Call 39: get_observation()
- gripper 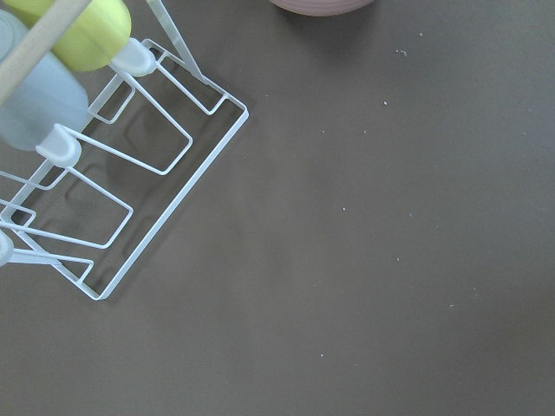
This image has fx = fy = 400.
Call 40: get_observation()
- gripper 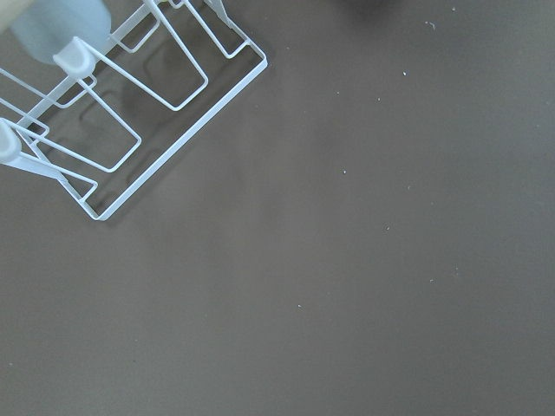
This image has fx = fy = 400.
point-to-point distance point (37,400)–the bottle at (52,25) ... 33.6 cm
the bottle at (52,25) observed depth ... 28.9 cm
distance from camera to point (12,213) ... 40.2 cm
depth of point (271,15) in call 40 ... 39.8 cm
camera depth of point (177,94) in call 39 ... 40.0 cm
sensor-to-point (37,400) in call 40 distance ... 38.3 cm
